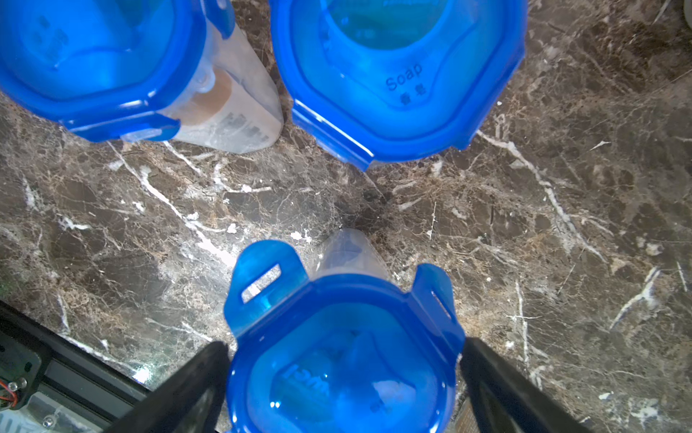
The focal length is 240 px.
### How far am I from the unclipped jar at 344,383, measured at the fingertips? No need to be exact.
1 centimeter

